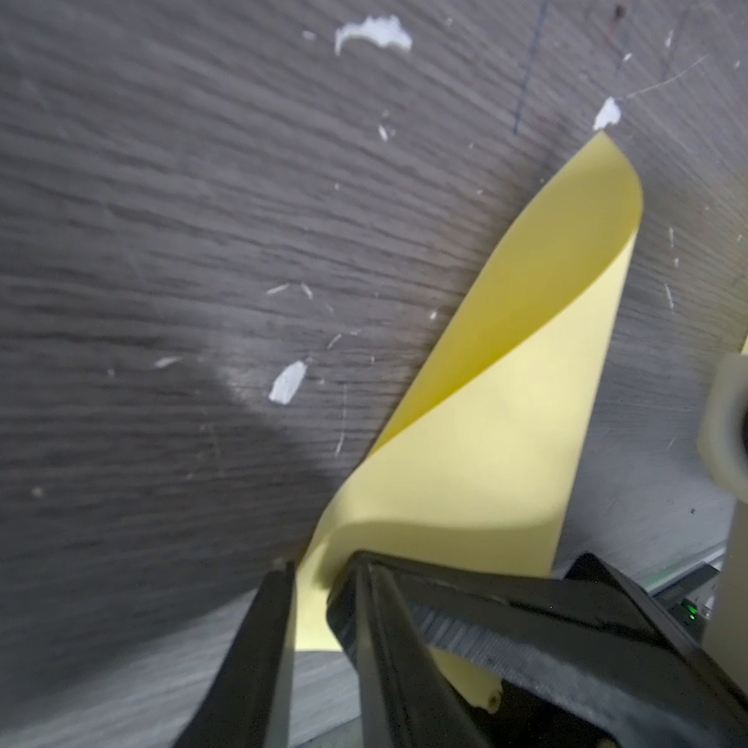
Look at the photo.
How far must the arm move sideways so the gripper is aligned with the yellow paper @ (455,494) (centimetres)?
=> Right 3.6 cm.
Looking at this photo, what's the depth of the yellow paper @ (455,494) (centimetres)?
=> 10.6 cm.
